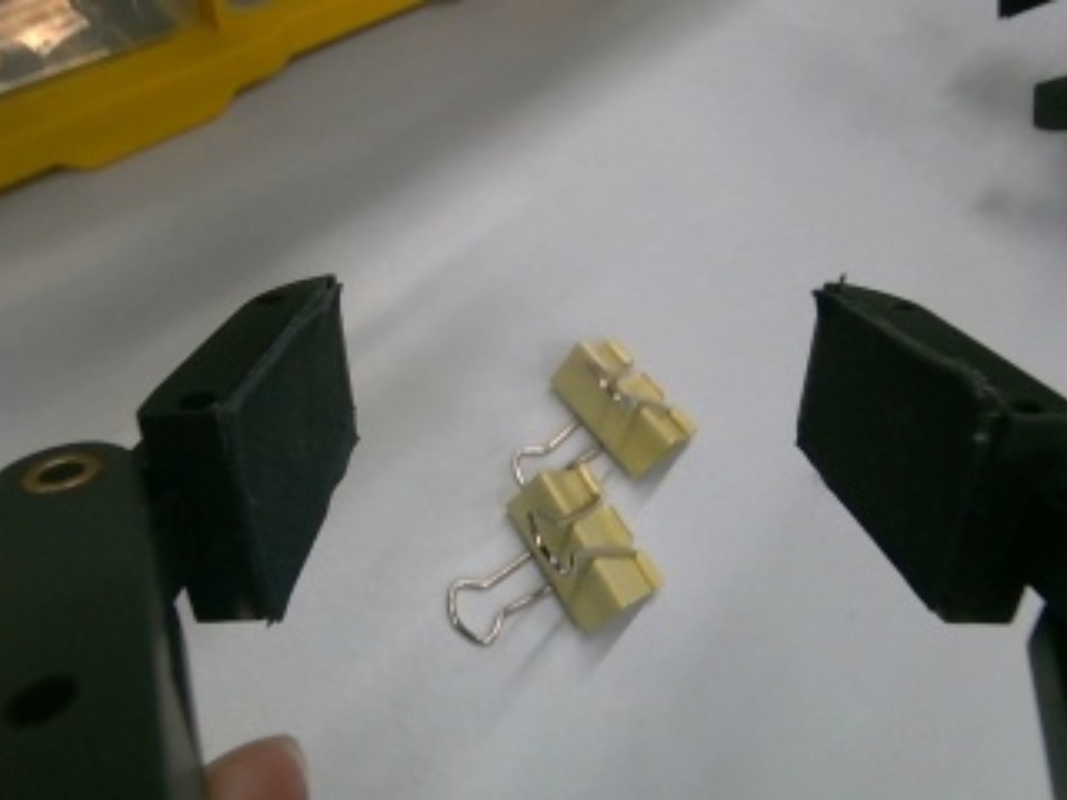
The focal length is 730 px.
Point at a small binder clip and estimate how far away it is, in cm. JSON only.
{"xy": [615, 401], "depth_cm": 21.6}
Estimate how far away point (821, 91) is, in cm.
34.1
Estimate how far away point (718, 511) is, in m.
0.225
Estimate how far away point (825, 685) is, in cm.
20.6
